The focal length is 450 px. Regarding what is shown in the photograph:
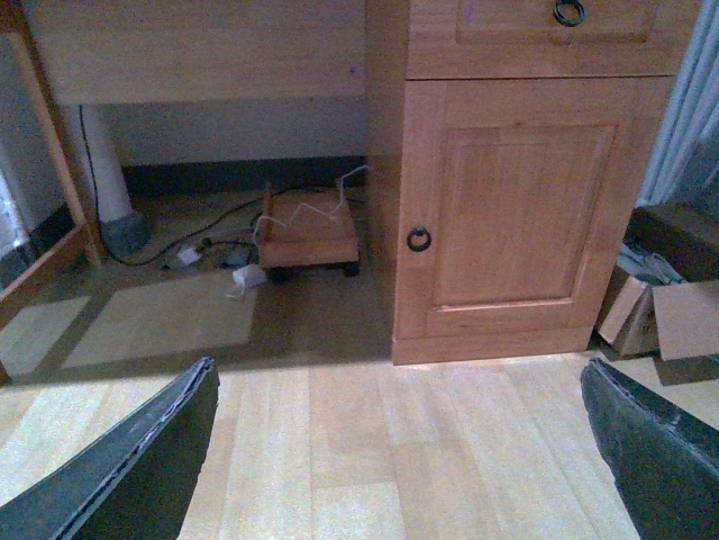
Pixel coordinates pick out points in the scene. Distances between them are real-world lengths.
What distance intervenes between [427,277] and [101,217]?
1.017 m

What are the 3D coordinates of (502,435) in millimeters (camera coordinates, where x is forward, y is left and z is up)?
(750, -241, -270)

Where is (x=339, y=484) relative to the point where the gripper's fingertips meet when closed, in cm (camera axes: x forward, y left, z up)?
(57.5, 3.8, -29.4)

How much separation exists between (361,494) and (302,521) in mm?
92

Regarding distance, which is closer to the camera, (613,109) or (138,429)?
(138,429)

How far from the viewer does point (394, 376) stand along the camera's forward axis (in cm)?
88.1

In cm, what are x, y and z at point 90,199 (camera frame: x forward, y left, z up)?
(120.7, 73.3, 20.6)

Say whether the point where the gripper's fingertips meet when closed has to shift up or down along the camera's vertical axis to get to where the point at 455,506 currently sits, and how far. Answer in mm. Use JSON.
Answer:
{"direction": "down", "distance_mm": 312}

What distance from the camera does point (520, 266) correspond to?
0.802 meters

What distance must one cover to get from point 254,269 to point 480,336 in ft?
2.058

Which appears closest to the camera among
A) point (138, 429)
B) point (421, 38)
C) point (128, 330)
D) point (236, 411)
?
point (138, 429)

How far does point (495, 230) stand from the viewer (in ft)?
2.510

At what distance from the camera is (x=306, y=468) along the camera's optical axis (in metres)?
0.699

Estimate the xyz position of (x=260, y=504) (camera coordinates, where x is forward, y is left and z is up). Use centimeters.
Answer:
(64.8, 14.5, -33.4)

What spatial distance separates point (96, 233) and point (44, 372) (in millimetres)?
463

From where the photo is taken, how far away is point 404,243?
0.759 m

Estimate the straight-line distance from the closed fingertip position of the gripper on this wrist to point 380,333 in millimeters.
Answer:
905

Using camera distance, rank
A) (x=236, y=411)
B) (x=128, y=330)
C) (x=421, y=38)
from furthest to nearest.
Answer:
1. (x=128, y=330)
2. (x=236, y=411)
3. (x=421, y=38)

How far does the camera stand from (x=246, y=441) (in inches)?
29.40

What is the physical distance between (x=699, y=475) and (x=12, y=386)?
1.109 metres

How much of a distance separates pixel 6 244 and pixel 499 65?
46.31 inches

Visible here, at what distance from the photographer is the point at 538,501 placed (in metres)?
0.648

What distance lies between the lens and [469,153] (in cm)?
69.3

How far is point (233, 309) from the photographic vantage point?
1103mm

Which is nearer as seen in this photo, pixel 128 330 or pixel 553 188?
pixel 553 188

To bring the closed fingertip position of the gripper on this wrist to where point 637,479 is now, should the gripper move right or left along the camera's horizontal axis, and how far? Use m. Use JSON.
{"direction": "right", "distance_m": 0.044}

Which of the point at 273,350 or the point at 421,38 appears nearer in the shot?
the point at 421,38
